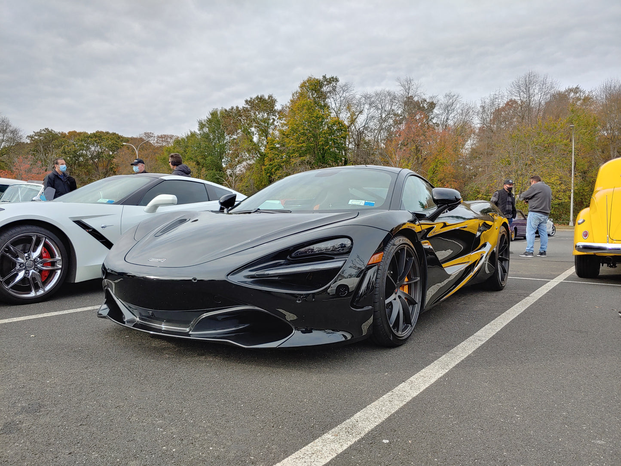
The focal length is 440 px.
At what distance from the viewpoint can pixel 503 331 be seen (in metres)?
3.34

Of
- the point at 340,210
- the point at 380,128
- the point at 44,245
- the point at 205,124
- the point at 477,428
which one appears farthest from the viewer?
the point at 205,124

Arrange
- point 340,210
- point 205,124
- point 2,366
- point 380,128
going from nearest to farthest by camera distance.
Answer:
point 2,366, point 340,210, point 380,128, point 205,124

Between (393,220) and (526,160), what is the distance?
33.1 meters

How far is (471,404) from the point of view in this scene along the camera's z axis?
2.07 metres

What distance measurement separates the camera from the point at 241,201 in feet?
12.4

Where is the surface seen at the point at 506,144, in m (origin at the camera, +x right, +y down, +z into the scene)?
(14.56, -6.61, 33.00)

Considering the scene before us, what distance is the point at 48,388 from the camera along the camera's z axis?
2.12 metres

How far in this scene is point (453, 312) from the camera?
3.96 metres

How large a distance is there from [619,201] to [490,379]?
4.60 meters

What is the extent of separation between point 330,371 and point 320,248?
68 centimetres

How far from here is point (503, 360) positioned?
2686 mm

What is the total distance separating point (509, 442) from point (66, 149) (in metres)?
63.4

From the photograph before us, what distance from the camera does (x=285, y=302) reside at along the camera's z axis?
7.64ft

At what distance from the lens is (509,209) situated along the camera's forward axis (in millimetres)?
10852

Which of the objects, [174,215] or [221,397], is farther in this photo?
[174,215]

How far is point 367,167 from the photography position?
387 centimetres

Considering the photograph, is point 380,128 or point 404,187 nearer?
point 404,187

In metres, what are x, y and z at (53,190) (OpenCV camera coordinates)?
(-4.11, -0.68, 7.08)

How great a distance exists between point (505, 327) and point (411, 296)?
96 cm

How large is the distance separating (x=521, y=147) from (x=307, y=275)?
3421 cm

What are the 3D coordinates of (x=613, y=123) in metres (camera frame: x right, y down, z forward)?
(28.17, -10.22, 41.25)

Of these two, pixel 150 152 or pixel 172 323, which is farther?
pixel 150 152
